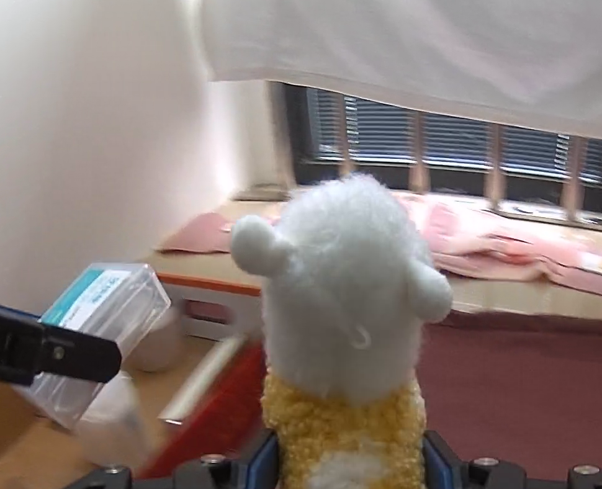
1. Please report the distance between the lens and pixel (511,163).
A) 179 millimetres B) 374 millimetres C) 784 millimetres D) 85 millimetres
C
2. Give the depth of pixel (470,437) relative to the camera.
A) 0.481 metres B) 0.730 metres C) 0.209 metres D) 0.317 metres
D
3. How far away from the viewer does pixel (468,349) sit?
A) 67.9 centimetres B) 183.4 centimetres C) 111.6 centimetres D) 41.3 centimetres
D
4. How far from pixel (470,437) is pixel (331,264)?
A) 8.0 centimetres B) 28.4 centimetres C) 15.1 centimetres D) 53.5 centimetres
B
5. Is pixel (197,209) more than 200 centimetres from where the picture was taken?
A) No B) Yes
A
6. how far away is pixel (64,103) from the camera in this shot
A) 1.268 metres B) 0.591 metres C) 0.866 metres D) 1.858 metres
B
